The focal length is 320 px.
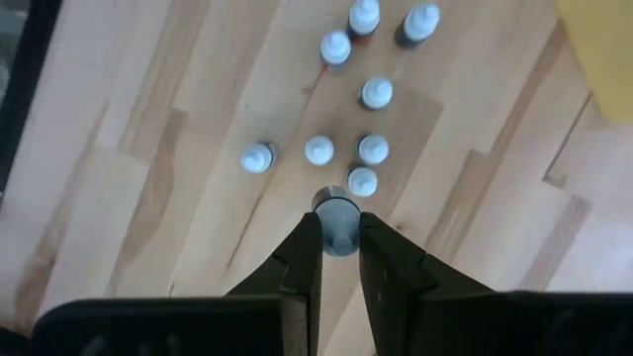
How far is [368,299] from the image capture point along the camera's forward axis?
9.3cm

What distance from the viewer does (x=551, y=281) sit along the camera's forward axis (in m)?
0.240

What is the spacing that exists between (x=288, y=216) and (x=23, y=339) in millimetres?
238

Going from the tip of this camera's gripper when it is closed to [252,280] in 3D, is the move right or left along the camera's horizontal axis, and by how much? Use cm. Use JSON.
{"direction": "left", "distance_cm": 2.3}

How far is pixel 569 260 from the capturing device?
23.7cm

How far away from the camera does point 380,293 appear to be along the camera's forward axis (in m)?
0.083

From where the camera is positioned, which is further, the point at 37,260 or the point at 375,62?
the point at 37,260

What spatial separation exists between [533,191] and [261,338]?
25.6 centimetres

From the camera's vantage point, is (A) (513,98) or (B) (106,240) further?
(B) (106,240)

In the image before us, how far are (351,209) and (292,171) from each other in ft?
0.422

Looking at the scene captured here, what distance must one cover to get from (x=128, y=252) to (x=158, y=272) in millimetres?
28

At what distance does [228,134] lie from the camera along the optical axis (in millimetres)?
232

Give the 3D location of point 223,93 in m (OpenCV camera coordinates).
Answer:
(-0.065, -0.059, 0.228)

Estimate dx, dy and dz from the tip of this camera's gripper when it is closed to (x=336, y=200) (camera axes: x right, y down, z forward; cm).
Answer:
(-0.3, -1.0, 0.5)

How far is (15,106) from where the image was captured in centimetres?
23.3

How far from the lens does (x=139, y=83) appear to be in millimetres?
229

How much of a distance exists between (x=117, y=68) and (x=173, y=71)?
1.62 inches

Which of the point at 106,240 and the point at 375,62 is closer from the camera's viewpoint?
the point at 375,62

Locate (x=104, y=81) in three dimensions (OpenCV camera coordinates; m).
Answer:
(-0.151, -0.068, 0.229)

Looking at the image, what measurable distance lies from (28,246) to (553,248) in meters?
0.401

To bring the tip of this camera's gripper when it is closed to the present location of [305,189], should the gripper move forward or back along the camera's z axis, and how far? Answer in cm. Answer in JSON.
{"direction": "forward", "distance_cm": 12.7}

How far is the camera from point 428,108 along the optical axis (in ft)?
0.741

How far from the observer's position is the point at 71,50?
0.227 metres

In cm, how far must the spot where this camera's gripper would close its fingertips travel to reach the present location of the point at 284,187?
13.2

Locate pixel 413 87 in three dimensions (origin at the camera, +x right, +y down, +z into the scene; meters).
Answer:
(0.070, -0.062, 0.224)
